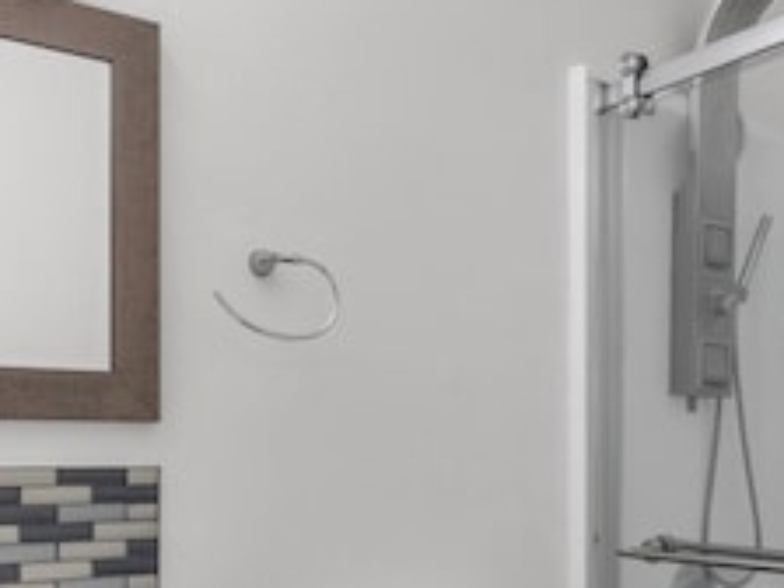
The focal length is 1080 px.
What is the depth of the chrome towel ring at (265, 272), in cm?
185.6
